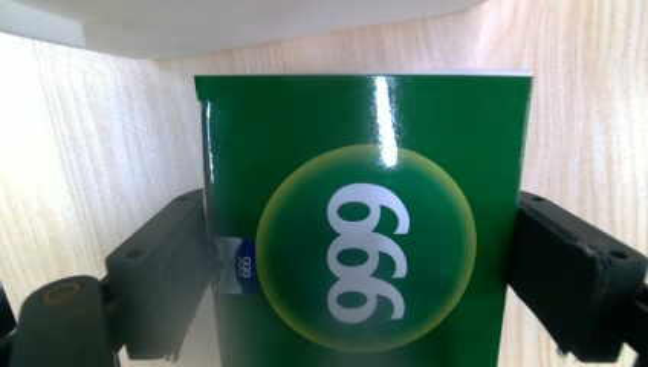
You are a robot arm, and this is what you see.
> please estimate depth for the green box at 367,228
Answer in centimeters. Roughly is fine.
8 centimeters
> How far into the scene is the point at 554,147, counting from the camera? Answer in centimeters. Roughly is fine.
15 centimeters
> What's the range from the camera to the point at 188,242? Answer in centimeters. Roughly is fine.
8 centimeters
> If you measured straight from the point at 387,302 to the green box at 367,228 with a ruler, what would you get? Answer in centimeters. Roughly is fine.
2 centimeters
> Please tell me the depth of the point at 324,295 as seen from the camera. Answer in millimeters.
80 millimeters
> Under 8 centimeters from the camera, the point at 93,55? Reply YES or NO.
NO
